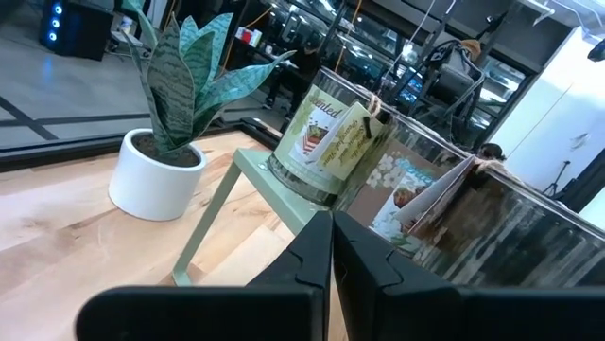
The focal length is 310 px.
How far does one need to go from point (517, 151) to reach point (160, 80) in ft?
13.724

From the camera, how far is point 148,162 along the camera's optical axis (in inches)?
12.69

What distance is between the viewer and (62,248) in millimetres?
269

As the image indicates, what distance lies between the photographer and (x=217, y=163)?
1.812 ft

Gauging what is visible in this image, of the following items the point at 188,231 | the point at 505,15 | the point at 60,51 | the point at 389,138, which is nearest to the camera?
the point at 389,138

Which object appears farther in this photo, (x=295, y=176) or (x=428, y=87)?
(x=428, y=87)

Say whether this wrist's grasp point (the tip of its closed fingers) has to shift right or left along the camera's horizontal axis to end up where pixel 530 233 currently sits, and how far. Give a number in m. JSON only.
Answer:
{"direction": "right", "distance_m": 0.093}

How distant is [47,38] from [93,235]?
3.258 meters

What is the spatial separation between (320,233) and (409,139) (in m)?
0.120

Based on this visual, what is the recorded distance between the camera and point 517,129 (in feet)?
11.558

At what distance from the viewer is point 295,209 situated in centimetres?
21.2

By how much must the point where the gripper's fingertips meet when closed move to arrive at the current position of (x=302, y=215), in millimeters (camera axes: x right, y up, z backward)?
(-11, -10, -101)

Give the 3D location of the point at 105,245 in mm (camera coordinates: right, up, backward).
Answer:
(-192, -70, -292)

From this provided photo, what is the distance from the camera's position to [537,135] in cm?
345.1

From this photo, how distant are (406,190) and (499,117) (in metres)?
4.126

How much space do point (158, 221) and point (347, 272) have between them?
1.074 ft

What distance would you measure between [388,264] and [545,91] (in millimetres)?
4384

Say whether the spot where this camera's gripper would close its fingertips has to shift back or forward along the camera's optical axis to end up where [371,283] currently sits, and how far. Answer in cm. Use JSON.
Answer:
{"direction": "back", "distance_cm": 4.7}

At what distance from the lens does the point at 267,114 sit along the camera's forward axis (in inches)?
145.47

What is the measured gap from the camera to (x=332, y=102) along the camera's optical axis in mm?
215

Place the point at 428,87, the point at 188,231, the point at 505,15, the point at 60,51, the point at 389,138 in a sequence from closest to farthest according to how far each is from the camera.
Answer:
the point at 389,138, the point at 188,231, the point at 428,87, the point at 60,51, the point at 505,15

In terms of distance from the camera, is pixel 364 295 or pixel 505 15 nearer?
pixel 364 295

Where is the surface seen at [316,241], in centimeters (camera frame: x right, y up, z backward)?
(0.3, -1.8, -7.9)

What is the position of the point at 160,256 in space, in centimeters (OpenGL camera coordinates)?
(-14.9, -8.5, -31.3)

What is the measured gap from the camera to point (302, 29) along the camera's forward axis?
3469 mm

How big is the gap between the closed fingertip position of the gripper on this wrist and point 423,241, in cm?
9.5
